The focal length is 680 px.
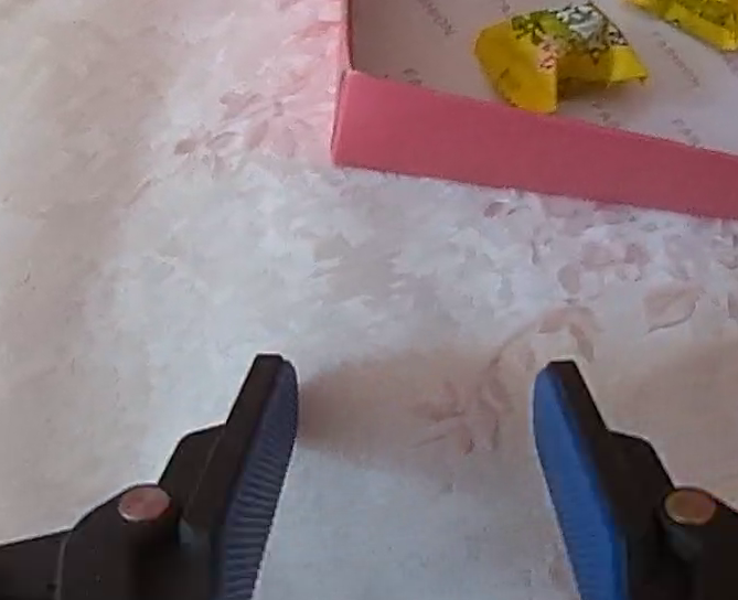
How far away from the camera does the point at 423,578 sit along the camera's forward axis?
0.413 ft

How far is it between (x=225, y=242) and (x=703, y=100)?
14.6cm

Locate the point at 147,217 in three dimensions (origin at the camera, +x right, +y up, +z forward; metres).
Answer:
(-0.050, 0.017, 0.145)

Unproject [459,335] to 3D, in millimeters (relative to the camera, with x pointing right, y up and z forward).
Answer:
(19, -8, 145)

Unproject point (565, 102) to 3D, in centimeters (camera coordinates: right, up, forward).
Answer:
(5.3, 5.3, 17.3)

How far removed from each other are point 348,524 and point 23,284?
3.34 inches

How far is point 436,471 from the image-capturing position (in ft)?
0.441

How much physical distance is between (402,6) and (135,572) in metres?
0.161

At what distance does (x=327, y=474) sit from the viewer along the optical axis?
0.131 metres

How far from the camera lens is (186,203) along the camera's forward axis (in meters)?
0.148

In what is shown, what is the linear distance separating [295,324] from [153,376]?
3.1 cm

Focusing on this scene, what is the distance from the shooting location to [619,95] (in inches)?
6.99

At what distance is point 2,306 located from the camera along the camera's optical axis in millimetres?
134

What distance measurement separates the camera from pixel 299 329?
0.141 meters

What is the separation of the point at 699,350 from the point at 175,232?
12.6cm

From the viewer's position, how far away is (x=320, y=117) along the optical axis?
0.529ft

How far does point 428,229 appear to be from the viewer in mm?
154

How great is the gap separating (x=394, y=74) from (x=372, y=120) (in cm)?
3.6
